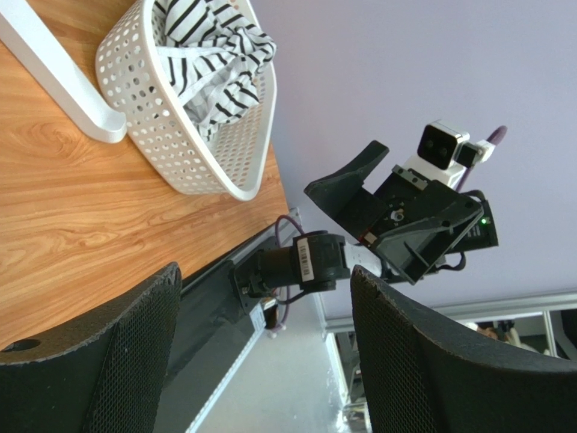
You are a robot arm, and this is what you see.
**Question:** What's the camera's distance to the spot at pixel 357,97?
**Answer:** Approximately 817 mm.

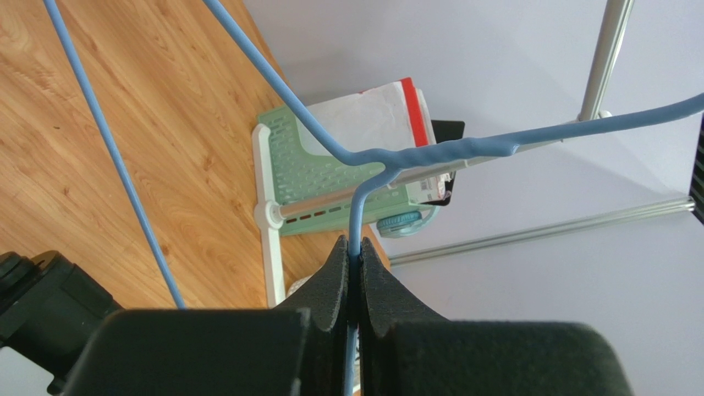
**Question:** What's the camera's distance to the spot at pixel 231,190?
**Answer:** Approximately 618 mm.

